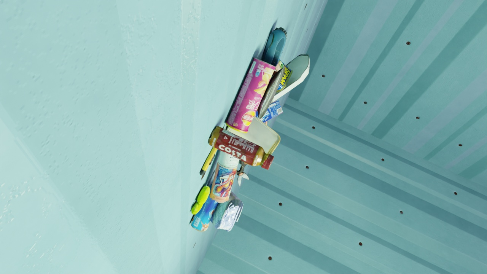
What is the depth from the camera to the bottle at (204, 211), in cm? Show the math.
Edge pixels: (212, 199), (196, 230)
Real span parallel to the image plane ≈ 12.6 cm
Apparent span = sqrt((212 - 196)^2 + (230 - 199)^2) = 35 px
Focal length ≈ 350 px
Depth = focal length * real span / apparent span = 350 * 12.6 / 35 = 126.0 cm
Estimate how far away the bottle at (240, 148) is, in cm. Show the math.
Edge pixels: (210, 134), (271, 163)
Real span parallel to the image plane ≈ 18.0 cm
Apparent span = sqrt((271 - 210)^2 + (163 - 134)^2) = 68 px
Depth = focal length * real span / apparent span = 350 * 18.0 / 68 = 92.6 cm
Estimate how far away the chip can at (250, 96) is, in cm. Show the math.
Edge pixels: (264, 62), (235, 129)
Real span parallel to the image plane ≈ 21.4 cm
Apparent span = sqrt((264 - 235)^2 + (129 - 62)^2) = 73 px
Depth = focal length * real span / apparent span = 350 * 21.4 / 73 = 102.6 cm
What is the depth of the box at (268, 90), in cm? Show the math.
Edge pixels: (280, 68), (259, 116)
Real span parallel to the image plane ≈ 18.1 cm
Apparent span = sqrt((280 - 259)^2 + (116 - 68)^2) = 52 px
Depth = focal length * real span / apparent span = 350 * 18.1 / 52 = 121.8 cm
